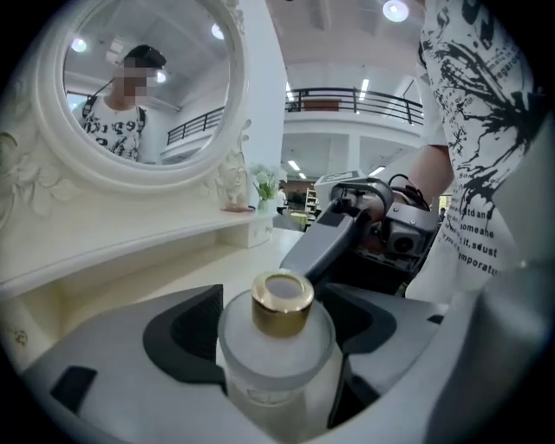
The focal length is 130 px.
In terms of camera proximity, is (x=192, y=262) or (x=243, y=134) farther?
(x=243, y=134)

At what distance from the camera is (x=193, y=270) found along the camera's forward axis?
0.699 feet

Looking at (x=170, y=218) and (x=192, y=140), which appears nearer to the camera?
(x=170, y=218)

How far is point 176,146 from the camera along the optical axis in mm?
3506

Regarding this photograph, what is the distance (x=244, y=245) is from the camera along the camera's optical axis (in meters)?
0.35

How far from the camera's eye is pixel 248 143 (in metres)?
0.46

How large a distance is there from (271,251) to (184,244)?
221mm

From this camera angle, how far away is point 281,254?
0.34 metres

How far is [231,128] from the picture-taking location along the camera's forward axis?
339 millimetres

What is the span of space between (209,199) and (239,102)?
0.33m

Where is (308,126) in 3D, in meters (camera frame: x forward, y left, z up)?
(2.607, -0.722, 2.224)

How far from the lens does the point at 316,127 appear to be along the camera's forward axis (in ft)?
8.38

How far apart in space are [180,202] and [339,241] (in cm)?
30.7

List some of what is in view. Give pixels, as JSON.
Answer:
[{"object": "small frosted bottle", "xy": [276, 348]}, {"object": "gold cap", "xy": [282, 304]}]

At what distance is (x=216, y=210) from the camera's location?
0.36 m

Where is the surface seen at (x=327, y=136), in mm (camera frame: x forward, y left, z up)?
(2704, -1202, 2043)

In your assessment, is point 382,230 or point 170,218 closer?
point 382,230

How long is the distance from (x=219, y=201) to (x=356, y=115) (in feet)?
11.66
